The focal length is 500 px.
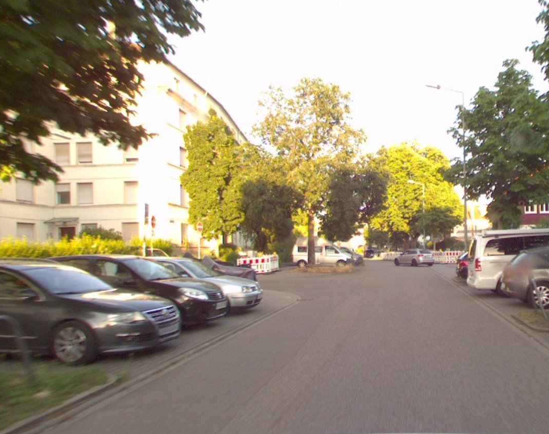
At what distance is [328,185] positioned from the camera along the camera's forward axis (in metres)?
30.9

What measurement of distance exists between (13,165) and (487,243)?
11.1 m

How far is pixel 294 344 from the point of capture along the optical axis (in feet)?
27.6

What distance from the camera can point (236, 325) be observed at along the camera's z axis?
11.0m

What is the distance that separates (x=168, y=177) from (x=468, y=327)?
3409cm

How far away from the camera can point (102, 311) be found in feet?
25.6

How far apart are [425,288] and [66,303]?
1290cm

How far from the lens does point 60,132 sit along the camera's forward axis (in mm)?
7657

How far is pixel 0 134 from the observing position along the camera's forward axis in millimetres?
8549

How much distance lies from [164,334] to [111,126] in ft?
10.7

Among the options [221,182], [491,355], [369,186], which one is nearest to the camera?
[491,355]

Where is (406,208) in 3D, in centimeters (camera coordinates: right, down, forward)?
(1805, -121, 6614)

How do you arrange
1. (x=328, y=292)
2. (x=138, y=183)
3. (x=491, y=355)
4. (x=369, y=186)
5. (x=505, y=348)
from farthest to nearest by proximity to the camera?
(x=138, y=183), (x=369, y=186), (x=328, y=292), (x=505, y=348), (x=491, y=355)

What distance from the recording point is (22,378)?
6.53 meters

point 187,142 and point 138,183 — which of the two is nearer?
point 187,142

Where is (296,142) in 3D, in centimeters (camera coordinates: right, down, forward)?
(172, -477, 3373)

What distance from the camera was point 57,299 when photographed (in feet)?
26.5

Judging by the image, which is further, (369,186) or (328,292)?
(369,186)

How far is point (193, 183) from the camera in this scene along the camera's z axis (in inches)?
1447

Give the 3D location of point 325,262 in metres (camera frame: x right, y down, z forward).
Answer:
(4.07, 3.41, 38.32)

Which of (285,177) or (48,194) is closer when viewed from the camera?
(285,177)

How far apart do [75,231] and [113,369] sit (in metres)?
36.3

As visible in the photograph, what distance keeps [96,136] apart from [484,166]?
52.7 ft
